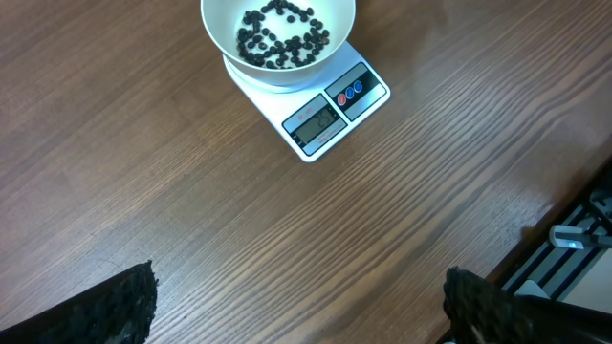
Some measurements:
The left/right gap between the gripper fingers and the display measures 0.7 inches right.
Along the tool axis, the display sits beyond the tool tip by 12.4 inches.
